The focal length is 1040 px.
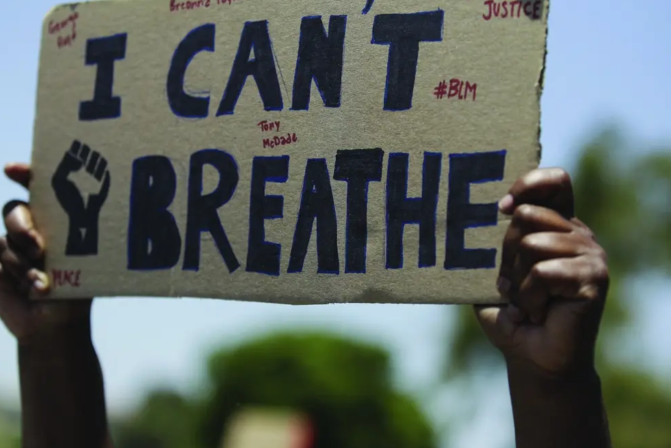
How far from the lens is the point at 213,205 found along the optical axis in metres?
3.13

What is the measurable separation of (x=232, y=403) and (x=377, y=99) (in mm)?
28154

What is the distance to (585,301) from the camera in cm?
246

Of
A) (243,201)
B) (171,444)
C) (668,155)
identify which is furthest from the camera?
(171,444)

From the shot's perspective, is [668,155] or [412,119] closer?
[412,119]

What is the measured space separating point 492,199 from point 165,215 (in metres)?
1.04

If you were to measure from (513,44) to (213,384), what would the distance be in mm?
28786

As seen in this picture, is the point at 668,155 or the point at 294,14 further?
the point at 668,155

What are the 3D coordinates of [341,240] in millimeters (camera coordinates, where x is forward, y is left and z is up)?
(2934, -17, -45)

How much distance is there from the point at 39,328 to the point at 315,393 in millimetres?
26518

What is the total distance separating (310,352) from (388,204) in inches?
1122

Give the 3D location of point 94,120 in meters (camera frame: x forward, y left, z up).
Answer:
(3.37, 0.79, 0.34)

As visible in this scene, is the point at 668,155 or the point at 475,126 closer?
the point at 475,126

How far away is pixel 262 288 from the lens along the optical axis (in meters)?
3.02

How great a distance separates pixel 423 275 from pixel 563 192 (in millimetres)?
468

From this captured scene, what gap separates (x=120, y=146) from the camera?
330 cm

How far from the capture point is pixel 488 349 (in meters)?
19.9

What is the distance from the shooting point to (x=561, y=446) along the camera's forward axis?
257 cm

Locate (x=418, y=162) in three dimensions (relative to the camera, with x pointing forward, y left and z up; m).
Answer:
(2.89, -0.23, 0.17)

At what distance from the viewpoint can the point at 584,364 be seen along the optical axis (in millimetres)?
2528

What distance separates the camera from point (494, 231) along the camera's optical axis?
276 cm

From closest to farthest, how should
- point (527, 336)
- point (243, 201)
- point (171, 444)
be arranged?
point (527, 336)
point (243, 201)
point (171, 444)

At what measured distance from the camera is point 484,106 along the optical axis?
2.83 meters
